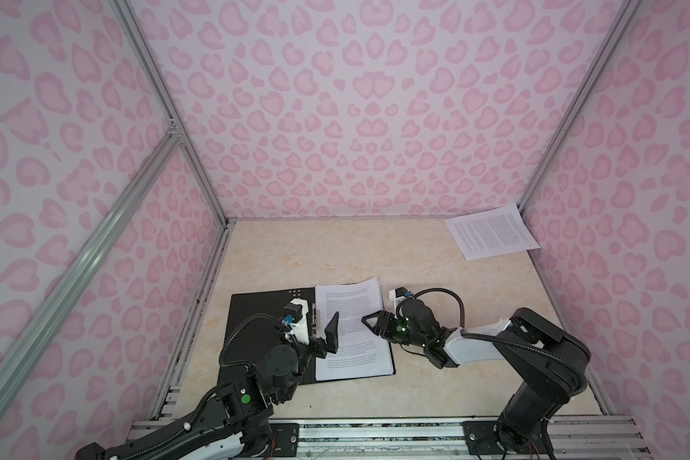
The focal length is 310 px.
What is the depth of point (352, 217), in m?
1.262
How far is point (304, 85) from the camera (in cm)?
89.3
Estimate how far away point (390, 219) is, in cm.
123.3
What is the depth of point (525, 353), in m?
0.482
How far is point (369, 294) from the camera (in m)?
1.003
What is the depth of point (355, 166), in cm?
109.4
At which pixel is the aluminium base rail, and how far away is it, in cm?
(569, 437), 76.2 cm
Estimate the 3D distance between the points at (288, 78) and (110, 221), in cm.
58.3
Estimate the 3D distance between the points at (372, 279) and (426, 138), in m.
0.497
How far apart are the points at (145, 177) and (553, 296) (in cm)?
129.4
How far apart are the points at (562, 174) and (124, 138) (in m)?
1.280
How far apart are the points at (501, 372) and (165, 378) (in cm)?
95.6
